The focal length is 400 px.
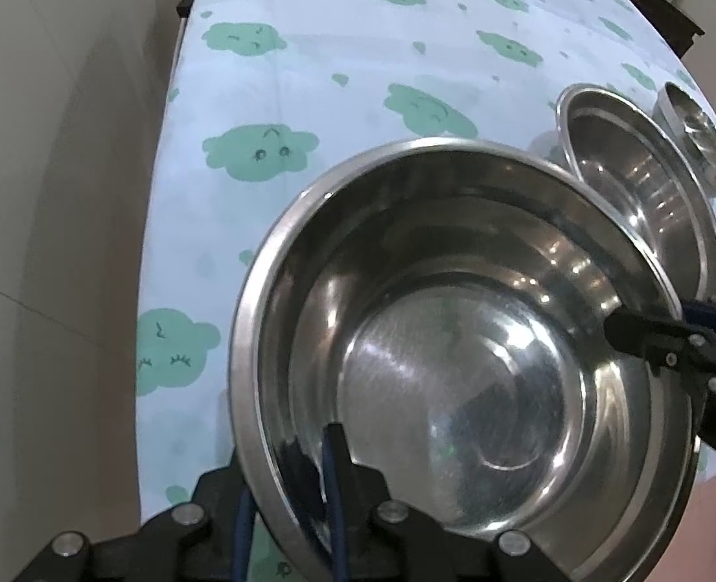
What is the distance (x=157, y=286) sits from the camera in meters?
0.19

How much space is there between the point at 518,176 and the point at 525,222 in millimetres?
24

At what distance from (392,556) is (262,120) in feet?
0.79

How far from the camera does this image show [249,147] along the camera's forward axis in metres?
0.22

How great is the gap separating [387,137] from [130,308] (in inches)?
26.55

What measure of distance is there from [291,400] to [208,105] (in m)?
0.20

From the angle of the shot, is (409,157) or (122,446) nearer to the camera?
(409,157)

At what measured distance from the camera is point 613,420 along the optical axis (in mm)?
150

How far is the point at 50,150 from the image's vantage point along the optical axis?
414mm

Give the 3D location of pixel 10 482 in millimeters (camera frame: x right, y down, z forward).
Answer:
(-368, 199, 266)

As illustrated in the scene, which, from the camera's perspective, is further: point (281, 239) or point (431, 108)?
point (431, 108)

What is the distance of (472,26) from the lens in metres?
0.31

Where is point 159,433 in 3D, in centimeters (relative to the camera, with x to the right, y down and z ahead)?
(-9.4, 6.8, 16.5)

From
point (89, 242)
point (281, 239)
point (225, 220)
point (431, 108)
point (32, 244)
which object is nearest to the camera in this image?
point (281, 239)

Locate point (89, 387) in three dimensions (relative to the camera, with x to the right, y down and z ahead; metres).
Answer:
(-0.412, 0.143, 0.497)

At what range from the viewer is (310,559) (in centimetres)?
8.0

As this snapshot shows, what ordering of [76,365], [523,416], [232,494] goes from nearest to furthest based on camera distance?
[232,494]
[523,416]
[76,365]

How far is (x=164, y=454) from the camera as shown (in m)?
0.16

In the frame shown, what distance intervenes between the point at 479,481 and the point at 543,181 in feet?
0.42

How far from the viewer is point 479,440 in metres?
0.16

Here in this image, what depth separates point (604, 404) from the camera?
156 mm

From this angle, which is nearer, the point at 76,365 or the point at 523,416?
the point at 523,416

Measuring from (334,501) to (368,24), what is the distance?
0.34 m
